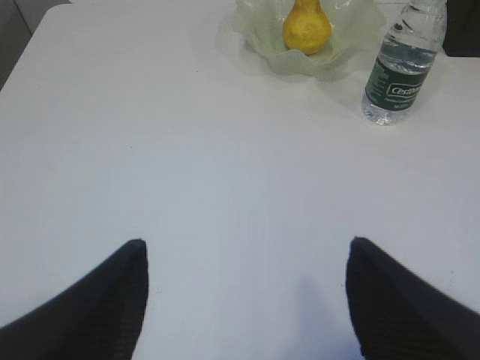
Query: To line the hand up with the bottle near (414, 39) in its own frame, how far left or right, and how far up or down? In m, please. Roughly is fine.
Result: 0.17 m right, then 0.06 m up
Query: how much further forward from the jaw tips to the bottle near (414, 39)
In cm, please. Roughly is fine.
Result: 29 cm
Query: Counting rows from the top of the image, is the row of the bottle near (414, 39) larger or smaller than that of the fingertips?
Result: smaller
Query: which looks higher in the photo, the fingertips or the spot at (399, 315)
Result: the fingertips
